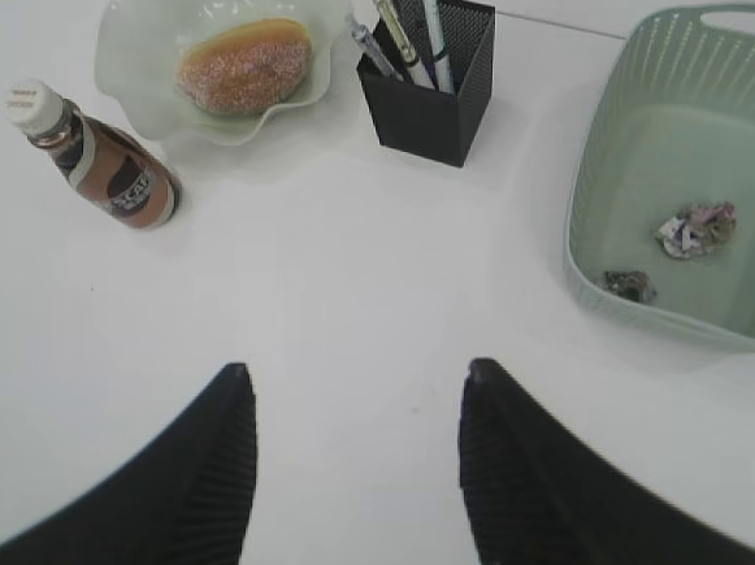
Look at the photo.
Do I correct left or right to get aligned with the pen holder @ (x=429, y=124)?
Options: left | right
right

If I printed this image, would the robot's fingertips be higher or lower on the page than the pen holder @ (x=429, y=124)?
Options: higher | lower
lower

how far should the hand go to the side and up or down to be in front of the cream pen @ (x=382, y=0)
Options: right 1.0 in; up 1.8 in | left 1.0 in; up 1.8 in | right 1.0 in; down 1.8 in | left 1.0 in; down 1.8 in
right 1.0 in; up 1.8 in

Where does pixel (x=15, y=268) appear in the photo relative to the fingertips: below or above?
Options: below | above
above

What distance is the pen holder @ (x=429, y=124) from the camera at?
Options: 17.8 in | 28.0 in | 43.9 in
17.8 in

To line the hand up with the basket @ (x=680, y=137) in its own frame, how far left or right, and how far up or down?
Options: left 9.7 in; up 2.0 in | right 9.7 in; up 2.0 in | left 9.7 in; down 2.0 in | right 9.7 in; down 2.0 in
right 9.7 in; down 2.0 in

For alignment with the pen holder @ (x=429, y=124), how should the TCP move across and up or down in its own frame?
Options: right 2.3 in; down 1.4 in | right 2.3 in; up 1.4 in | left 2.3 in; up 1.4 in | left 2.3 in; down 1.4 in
right 2.3 in; down 1.4 in

